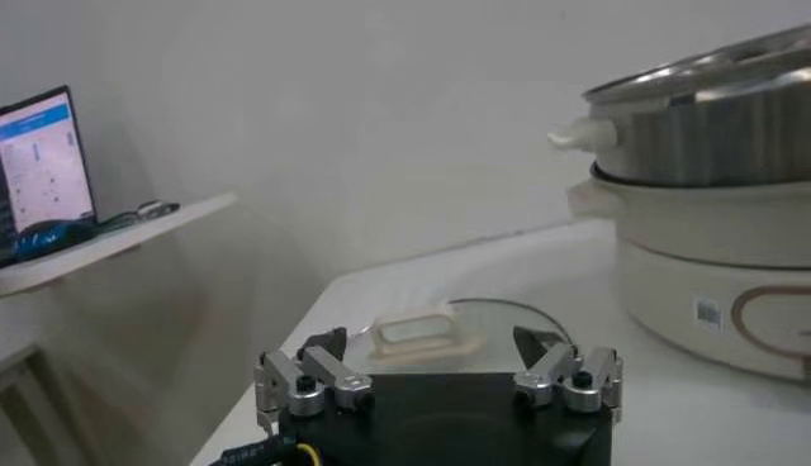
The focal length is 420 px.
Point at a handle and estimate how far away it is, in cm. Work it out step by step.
Position in the image: (589, 134)
Opposite edges: (548, 135), (617, 135)
Size in the image = 617 - 548 = 69 px
True size ~ 5.8 cm
Depth = focal length * true size / size in the image = 420 * 5.8 / 69 = 35.3 cm
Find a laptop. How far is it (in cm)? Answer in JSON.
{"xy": [43, 170], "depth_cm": 72.8}
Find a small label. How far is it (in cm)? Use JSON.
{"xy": [707, 314], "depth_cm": 30.0}
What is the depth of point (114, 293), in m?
0.911
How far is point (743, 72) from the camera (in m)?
0.232
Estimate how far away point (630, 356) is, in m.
0.357
